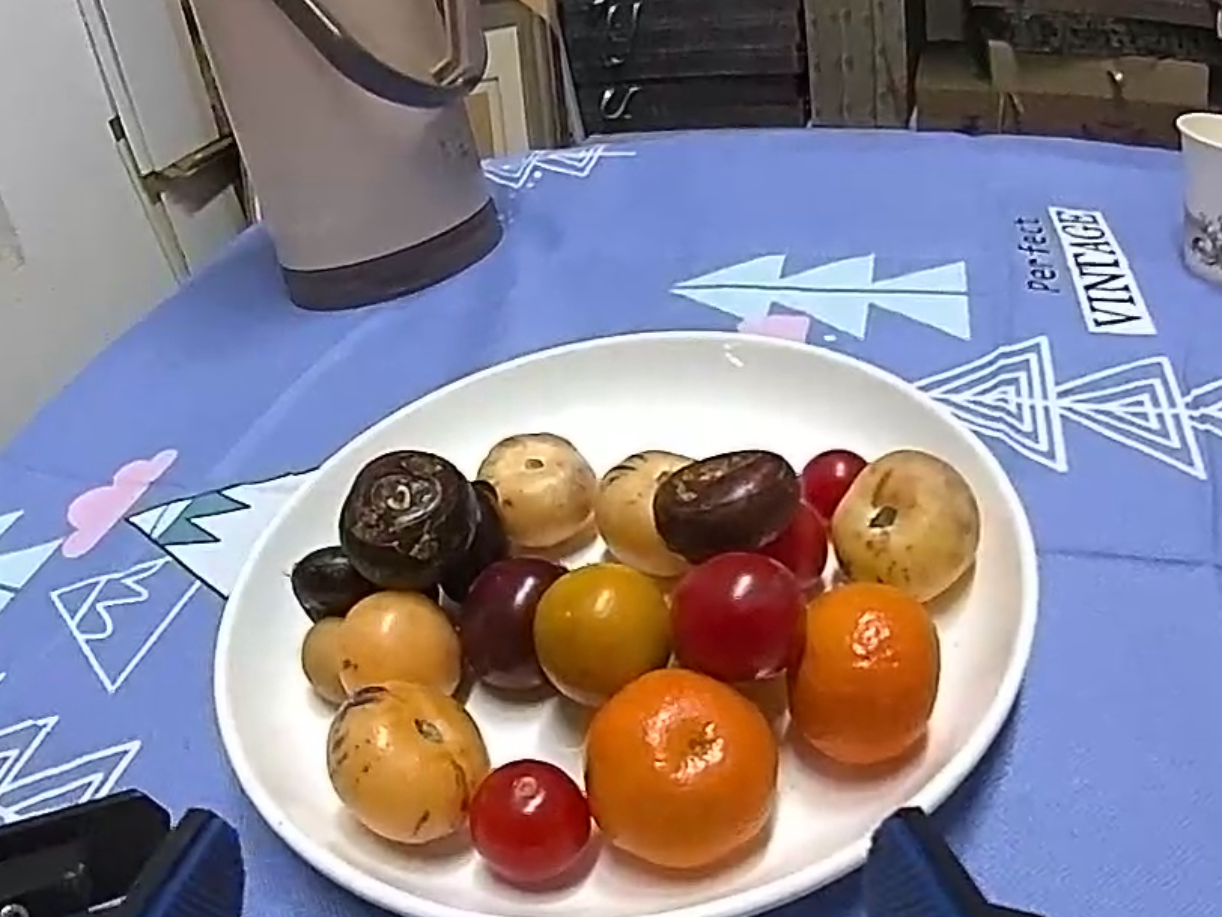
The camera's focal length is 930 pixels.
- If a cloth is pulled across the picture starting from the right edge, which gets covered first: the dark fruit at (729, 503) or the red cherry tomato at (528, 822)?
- the dark fruit
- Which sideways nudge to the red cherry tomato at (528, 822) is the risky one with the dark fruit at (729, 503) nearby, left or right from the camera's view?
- right
